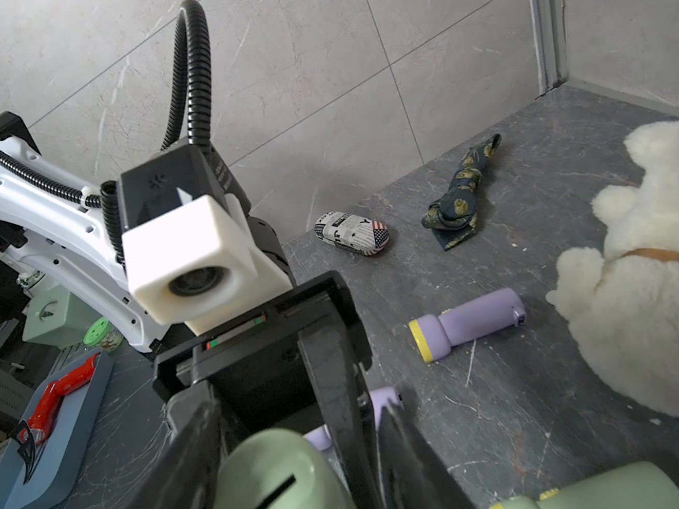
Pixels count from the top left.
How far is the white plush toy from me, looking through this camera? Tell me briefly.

The depth is 9.7 in.

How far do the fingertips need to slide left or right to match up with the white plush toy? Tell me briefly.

Around 10.2 in to the right.

